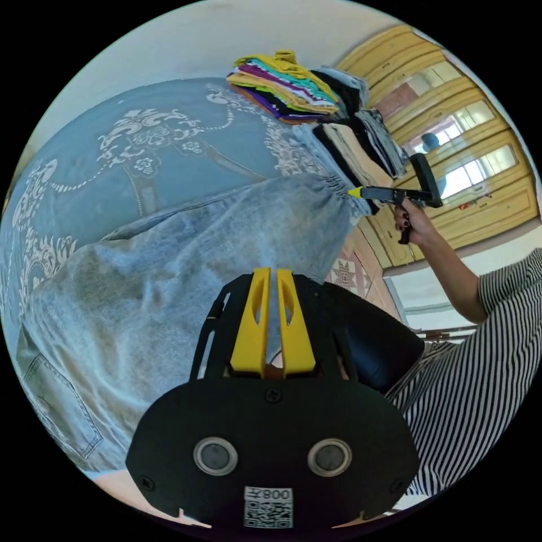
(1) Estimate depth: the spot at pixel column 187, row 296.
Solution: The distance between the lens and the spot at pixel column 187, row 296 is 24.6 centimeters.
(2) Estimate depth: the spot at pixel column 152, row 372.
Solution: The distance between the lens and the spot at pixel column 152, row 372 is 19.0 centimeters.
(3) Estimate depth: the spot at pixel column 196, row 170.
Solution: The distance between the lens and the spot at pixel column 196, row 170 is 31.3 centimeters.
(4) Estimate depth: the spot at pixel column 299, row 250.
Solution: The distance between the lens and the spot at pixel column 299, row 250 is 36.8 centimeters.
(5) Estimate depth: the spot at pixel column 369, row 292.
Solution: The distance between the lens and the spot at pixel column 369, row 292 is 172.0 centimeters.
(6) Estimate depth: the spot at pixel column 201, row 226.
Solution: The distance between the lens and the spot at pixel column 201, row 226 is 28.3 centimeters.
